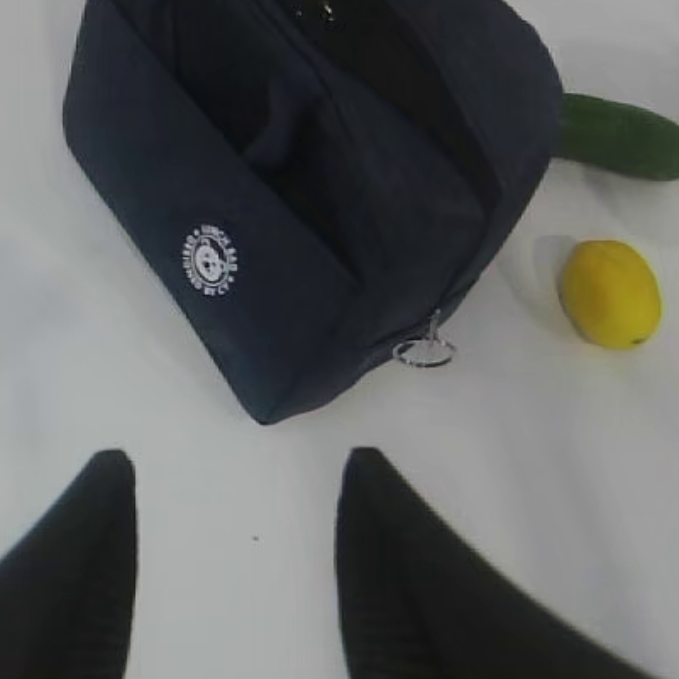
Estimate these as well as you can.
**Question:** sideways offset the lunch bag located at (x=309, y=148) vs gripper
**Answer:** Right: 2.8 centimeters

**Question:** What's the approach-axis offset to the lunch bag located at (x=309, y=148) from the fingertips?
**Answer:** About 20.2 centimeters

